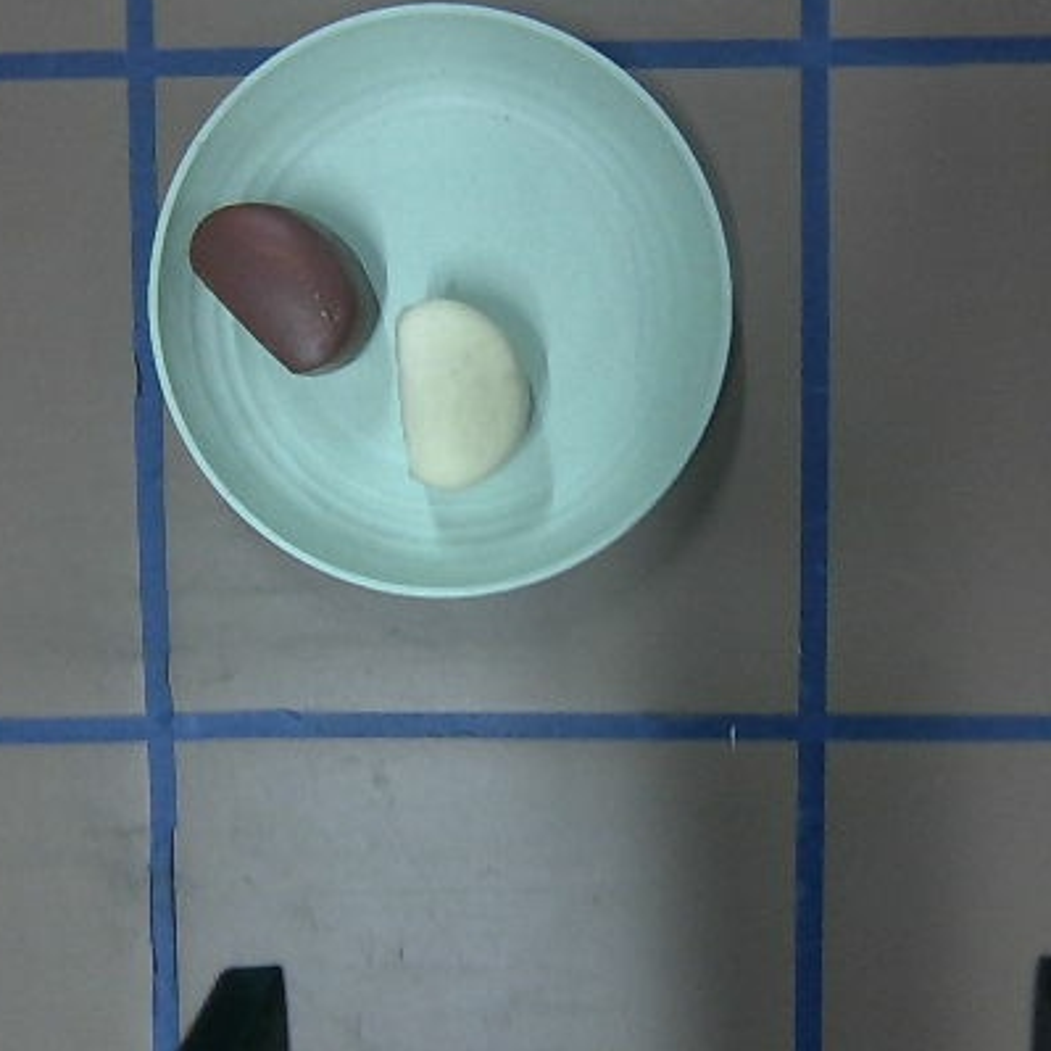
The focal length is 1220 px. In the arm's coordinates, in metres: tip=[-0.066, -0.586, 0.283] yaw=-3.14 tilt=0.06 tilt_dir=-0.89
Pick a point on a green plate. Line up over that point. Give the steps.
Green plate: at (493, 167)
Where the gripper would land: (624, 663)
Offset right in the picture ≈ -0.046 m
Offset up in the picture ≈ 0.181 m
Picture right, in the arm's axes = (cos(yaw), sin(yaw)) = (cos(-3.14), sin(-3.14)) = (-1.000, -0.002)
Picture up, in the arm's axes = (-sin(yaw), cos(yaw)) = (0.002, -1.000)
Move = offset right × picture right + offset up × picture up = -0.046 × (-1.000, -0.002) + 0.181 × (0.002, -1.000) = (0.046, -0.181) m
Target = tip + move = (-0.066, -0.586) + (0.046, -0.181) = (-0.020, -0.767) m
Distance to move = √(0.046² + (-0.181)²) = 0.187 m
Lined up before moving (within 0.02 m)? 0.187 ≥ 0.02, so no
